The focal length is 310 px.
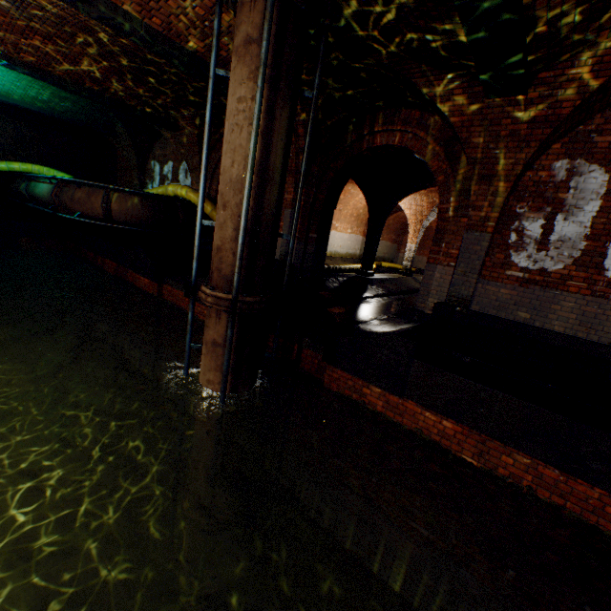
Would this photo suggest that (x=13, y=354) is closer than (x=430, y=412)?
No

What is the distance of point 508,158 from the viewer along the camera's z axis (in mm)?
5461

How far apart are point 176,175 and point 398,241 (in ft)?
65.7

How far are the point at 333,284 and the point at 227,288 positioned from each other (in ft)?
20.7

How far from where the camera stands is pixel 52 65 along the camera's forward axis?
7438 mm

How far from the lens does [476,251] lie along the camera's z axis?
20.1 feet

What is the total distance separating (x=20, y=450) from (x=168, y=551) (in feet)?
18.0

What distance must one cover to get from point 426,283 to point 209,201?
717cm

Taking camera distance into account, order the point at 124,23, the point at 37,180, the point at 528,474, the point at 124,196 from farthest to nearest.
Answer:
1. the point at 37,180
2. the point at 124,196
3. the point at 124,23
4. the point at 528,474

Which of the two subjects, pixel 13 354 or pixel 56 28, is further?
pixel 13 354

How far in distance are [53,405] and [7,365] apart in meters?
3.90

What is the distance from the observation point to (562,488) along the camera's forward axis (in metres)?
3.93

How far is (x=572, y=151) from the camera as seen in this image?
208 inches

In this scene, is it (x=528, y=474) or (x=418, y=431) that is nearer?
(x=528, y=474)

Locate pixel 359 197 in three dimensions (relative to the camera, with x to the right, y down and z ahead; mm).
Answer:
(3277, -6584, 18562)

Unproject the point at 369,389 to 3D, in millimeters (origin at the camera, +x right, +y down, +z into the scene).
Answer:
(1167, 1512, 5531)

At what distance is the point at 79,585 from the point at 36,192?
11889 mm

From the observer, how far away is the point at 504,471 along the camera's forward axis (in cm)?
432

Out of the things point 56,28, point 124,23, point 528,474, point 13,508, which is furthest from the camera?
point 13,508

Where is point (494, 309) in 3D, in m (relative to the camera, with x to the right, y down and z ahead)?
(3.81, 0.09, 6.18)

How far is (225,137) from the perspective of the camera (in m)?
4.48

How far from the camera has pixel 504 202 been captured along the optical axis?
19.2 feet

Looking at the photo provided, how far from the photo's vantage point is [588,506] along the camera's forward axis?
3787 mm
